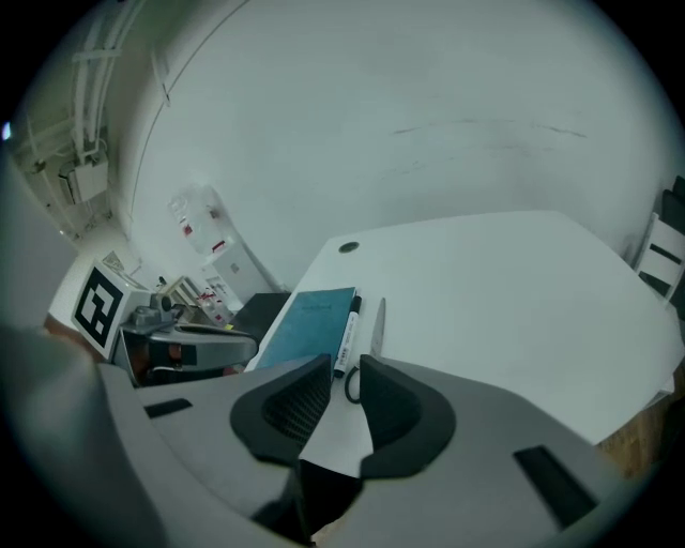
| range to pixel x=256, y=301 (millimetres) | 997 |
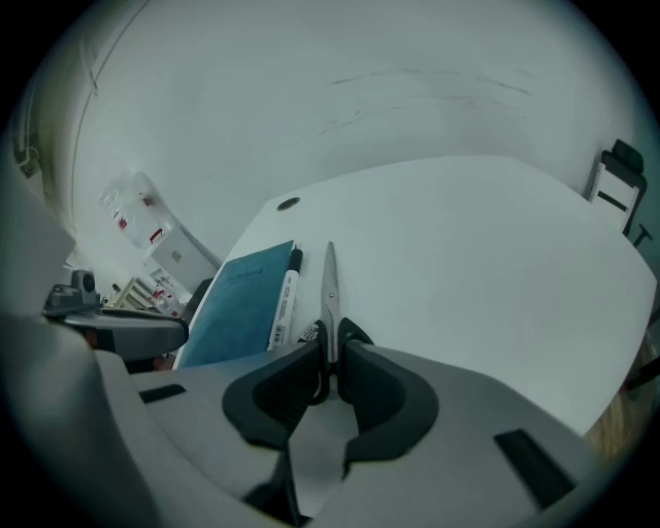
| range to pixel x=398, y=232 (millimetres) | 193 |
